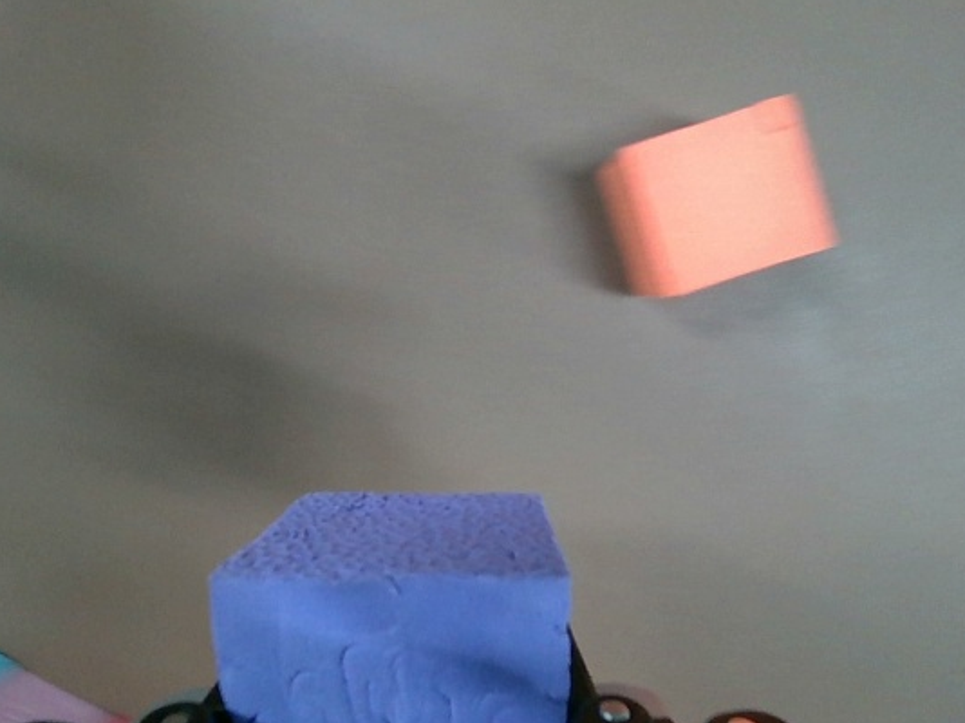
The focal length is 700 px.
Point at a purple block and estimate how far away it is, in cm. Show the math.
Location: (391, 628)
Endpoints: (217, 655), (568, 655)
Size in the image = 568 − 217 = 351 px
Actual size ≈ 6.0 cm
Depth = focal length × actual size / size in the image = 700 × 6.0 / 351 = 12.0 cm
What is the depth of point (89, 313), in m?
0.341
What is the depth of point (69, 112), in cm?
32.9
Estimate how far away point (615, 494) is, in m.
0.337
